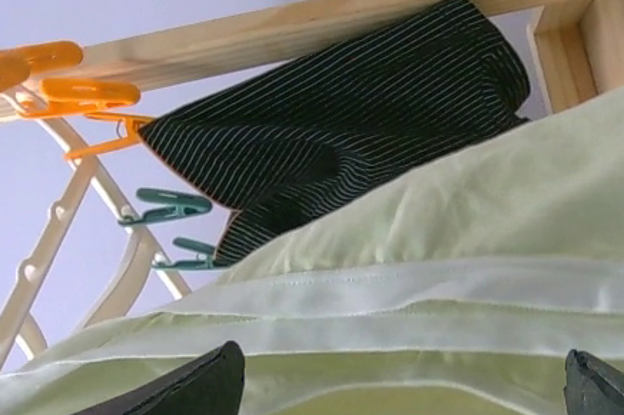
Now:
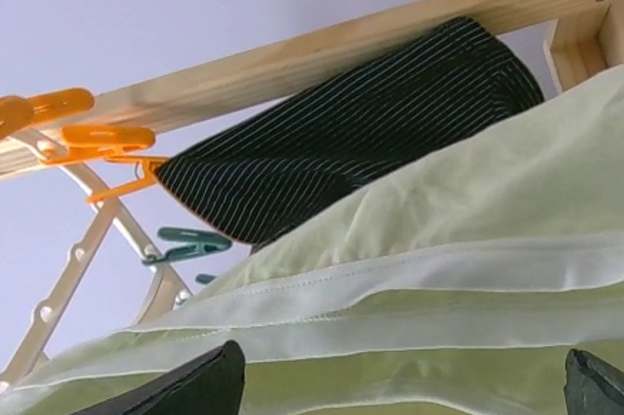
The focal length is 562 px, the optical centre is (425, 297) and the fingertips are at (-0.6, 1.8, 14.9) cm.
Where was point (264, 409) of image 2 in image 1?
[298, 387]
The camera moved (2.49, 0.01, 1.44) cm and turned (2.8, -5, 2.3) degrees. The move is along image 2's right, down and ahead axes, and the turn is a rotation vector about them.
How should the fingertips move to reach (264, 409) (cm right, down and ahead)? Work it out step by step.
In image 1: (298, 387)
Lens distortion: small
Corrected for the turn = (298, 387) rotated by (-2.8, 5, -2.3) degrees = (352, 418)
Disparity in x = 352 - 264 = 88 px
Pixels from centre = 352 - 425 = -73 px
Depth = (focal length * move right - pixels from centre * move ahead) / disparity = (562 * 2.49 - (-73) * 1.44) / 88 = (1399.38 - (-105.12)) / 88 = 1504.5 / 88 = 17.1 cm
Right of the camera = (x - centre x) * depth / focal length = (264 - 425) * 17.1 / 562 = -4.9 cm
Down from the camera = (y - centre y) * depth / focal length = (409 - 297) * 17.1 / 562 = 3.4 cm
From the fingertips = (right, down, depth) - fingertips = (-4.9, 3.4, 17.1) - (-0.6, 1.8, 14.9) = (-4.3, 1.6, 2.2) cm
Would the fingertips close on that exact spot? no
